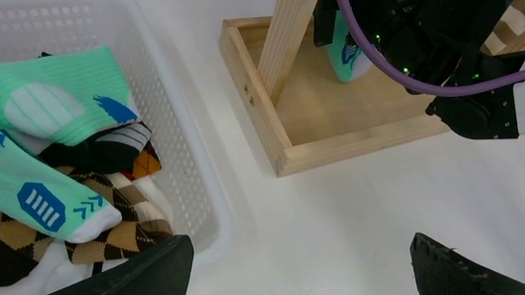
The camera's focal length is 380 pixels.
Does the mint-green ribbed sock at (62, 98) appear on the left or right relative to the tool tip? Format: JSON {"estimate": "left"}
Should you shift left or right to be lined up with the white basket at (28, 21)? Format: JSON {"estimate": "left"}
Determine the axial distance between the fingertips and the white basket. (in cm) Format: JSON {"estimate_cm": 32.3}
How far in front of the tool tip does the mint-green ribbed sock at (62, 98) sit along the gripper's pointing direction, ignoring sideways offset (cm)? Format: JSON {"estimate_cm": 18.4}
